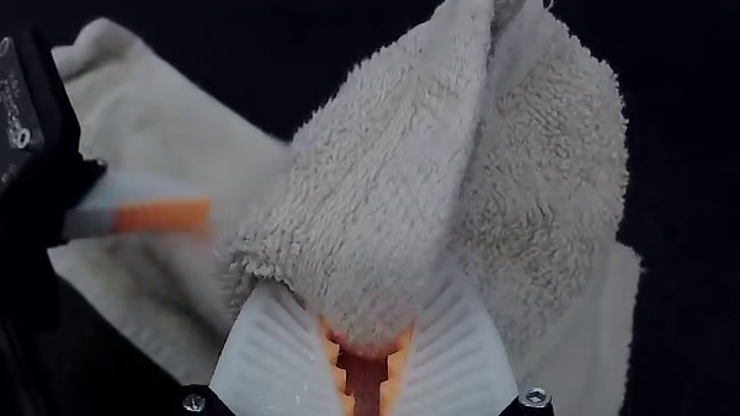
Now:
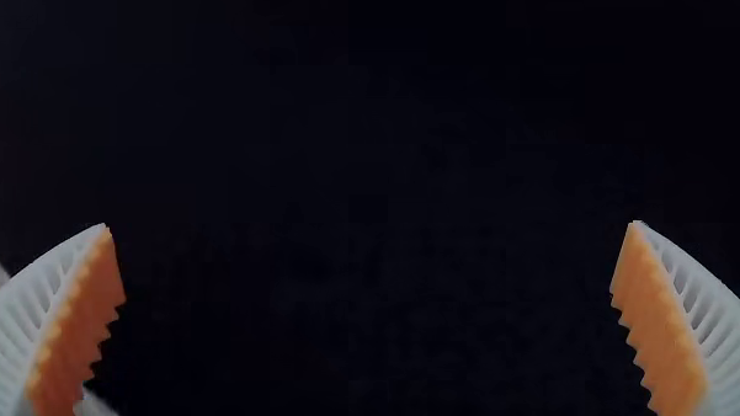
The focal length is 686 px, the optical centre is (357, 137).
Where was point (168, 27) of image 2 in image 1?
out of view
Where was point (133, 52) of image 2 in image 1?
out of view
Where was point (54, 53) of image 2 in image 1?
out of view
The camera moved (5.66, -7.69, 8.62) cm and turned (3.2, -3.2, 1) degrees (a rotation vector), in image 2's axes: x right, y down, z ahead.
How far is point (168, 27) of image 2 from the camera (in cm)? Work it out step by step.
Same point in image 1: out of view, so can't triangulate
Depth by eye ≈ 35.0 cm
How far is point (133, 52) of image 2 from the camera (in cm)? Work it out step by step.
Same point in image 1: out of view, so can't triangulate
Depth by eye ≈ 34.1 cm
